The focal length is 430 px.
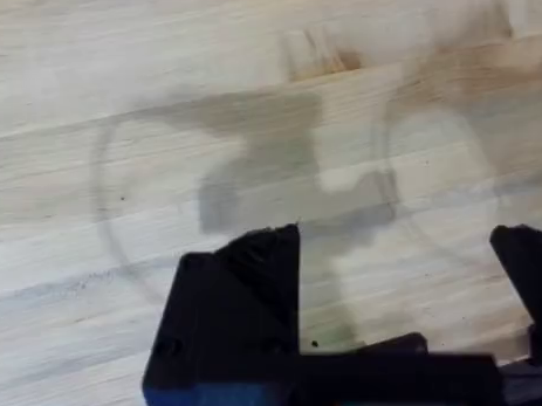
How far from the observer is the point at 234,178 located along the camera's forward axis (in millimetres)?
418

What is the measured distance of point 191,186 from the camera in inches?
16.34

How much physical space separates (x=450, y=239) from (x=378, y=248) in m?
0.081

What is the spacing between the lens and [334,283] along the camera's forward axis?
17.47 inches

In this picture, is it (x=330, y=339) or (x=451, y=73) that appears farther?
(x=330, y=339)

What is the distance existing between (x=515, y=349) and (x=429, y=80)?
325 millimetres

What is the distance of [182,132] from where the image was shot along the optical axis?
1.334 ft

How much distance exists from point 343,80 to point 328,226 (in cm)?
14.6

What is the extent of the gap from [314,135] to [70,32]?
235 mm

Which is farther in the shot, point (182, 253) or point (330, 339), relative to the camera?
point (330, 339)

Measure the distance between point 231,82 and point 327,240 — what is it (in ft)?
0.597

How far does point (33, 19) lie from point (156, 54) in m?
0.104

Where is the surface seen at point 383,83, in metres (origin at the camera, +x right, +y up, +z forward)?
(0.112, 0.118, 0.417)

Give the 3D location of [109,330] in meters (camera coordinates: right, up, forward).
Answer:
(-0.157, -0.125, 0.428)

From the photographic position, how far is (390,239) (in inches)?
17.41

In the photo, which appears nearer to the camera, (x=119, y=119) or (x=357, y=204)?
(x=119, y=119)

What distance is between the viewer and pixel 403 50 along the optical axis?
41.2 centimetres

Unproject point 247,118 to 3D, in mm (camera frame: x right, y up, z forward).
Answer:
(-22, 81, 410)

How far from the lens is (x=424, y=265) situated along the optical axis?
450mm

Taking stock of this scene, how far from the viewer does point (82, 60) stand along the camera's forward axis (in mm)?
390

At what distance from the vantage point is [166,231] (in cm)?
41.9
